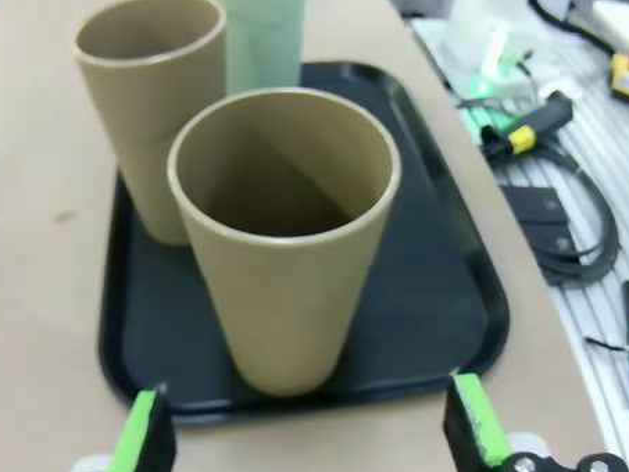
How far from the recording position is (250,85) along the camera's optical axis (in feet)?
1.306

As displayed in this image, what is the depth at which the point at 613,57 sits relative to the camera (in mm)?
807

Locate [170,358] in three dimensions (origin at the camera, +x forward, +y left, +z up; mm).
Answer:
(298, 88, -76)

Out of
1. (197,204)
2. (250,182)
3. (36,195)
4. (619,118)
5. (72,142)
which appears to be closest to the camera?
(197,204)

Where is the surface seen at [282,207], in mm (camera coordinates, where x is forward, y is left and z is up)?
(264, 16, 15)

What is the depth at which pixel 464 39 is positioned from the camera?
72.8 cm

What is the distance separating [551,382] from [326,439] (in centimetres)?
15.1

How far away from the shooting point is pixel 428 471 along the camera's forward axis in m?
0.265

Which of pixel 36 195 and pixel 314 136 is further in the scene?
pixel 36 195

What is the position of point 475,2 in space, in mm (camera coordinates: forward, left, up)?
(676, -245, 344)

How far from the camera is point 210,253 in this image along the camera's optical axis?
18.0cm

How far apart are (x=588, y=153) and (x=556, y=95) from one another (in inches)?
3.82

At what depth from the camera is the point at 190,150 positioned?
7.82 inches

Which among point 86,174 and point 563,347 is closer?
point 563,347

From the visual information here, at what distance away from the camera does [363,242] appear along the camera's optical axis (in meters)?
0.180

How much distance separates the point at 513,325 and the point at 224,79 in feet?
0.796

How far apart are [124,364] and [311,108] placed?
0.194m

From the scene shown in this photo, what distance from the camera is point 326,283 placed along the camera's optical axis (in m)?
0.187

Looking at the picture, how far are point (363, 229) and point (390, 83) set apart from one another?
34.0 cm

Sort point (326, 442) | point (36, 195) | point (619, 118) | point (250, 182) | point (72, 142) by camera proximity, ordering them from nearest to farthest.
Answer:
point (250, 182) < point (326, 442) < point (36, 195) < point (72, 142) < point (619, 118)

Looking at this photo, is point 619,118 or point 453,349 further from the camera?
point 619,118

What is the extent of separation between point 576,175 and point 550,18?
0.995 feet

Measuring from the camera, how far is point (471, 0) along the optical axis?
2.234 feet
